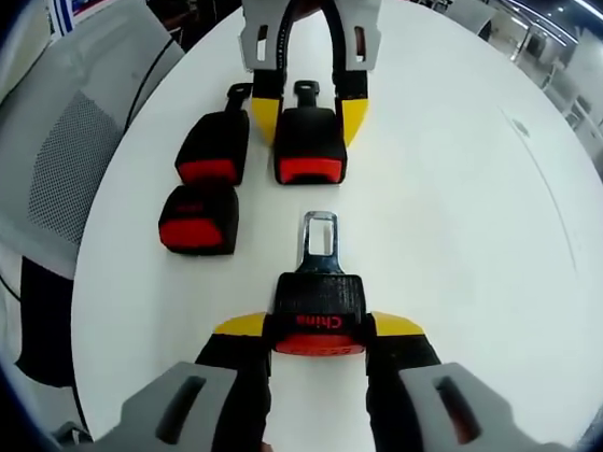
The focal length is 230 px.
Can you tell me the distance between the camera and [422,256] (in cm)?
15.1

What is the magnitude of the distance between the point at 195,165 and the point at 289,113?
0.279ft

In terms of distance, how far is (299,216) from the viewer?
16.5 centimetres

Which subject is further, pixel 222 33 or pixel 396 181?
pixel 222 33

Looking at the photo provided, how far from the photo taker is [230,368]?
65 millimetres

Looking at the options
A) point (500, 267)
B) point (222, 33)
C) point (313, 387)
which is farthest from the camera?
point (222, 33)

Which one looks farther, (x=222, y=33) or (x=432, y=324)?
(x=222, y=33)

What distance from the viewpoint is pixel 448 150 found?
201 millimetres

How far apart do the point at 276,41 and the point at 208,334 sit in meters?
0.202

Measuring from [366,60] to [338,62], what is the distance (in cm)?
2.1

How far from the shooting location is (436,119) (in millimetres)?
221

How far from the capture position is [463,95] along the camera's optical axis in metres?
0.255

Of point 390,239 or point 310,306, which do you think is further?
point 390,239

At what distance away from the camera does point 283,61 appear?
133 mm

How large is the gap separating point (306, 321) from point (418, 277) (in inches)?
3.46

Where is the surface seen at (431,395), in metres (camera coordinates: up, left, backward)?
(-0.050, -0.037, -0.045)

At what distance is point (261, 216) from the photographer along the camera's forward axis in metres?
0.164

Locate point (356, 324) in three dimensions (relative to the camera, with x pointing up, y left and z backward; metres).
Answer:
(-0.052, -0.029, -0.111)

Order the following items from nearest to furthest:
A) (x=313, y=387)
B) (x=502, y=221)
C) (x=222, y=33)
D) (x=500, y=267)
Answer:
(x=313, y=387)
(x=500, y=267)
(x=502, y=221)
(x=222, y=33)

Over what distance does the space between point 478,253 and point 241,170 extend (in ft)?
0.686

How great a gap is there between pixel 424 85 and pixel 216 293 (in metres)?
0.362

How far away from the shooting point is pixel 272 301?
0.138 m

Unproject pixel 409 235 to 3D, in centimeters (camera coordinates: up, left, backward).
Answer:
(-0.7, -8.1, -15.9)
